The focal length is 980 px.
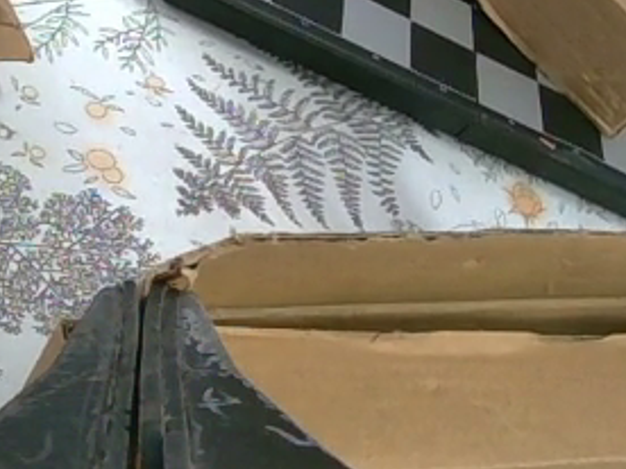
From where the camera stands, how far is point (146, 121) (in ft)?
1.229

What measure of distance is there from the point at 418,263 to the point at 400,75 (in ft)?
0.859

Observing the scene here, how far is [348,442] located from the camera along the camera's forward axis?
0.567 ft

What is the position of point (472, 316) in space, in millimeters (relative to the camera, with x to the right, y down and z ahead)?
(31, 16, 206)

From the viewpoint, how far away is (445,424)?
0.186 meters

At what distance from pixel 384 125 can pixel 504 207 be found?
6.6 cm

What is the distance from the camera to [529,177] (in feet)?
1.583

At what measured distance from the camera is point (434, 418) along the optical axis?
186 mm

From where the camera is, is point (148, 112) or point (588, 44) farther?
point (588, 44)

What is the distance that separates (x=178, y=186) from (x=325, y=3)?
0.131 metres

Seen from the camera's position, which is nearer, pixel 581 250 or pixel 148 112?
pixel 581 250

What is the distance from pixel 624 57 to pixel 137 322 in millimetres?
401

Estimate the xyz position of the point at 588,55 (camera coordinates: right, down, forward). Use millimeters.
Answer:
(129, -86, 485)

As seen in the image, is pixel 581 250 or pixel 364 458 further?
pixel 581 250

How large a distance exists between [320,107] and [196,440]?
35.5 centimetres

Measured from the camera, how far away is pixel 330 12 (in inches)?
17.35

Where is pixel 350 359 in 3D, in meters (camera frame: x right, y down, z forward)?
(0.006, 0.023, 0.182)

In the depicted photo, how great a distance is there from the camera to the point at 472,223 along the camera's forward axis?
0.442 metres

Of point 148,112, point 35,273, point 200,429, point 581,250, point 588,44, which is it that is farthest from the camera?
point 588,44

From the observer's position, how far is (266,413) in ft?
0.312

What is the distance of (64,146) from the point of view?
0.347m

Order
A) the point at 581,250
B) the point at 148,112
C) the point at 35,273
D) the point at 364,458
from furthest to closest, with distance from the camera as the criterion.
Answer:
the point at 148,112
the point at 35,273
the point at 581,250
the point at 364,458
